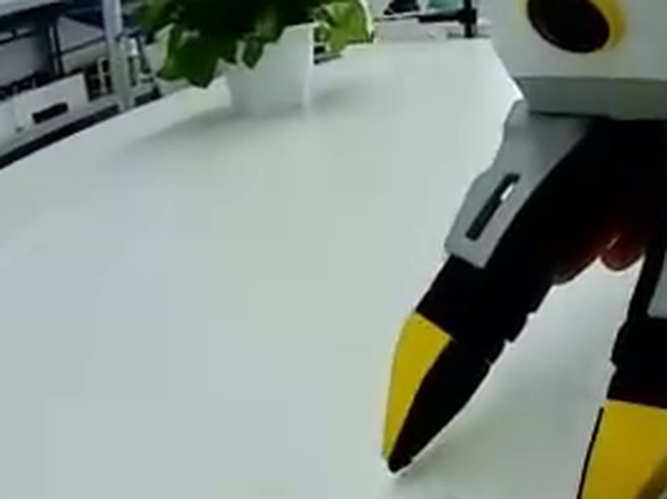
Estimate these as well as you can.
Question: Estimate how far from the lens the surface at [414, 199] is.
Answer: 15.1 inches

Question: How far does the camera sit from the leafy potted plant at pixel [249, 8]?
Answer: 27.2 inches

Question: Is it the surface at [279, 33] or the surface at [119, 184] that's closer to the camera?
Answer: The surface at [119, 184]

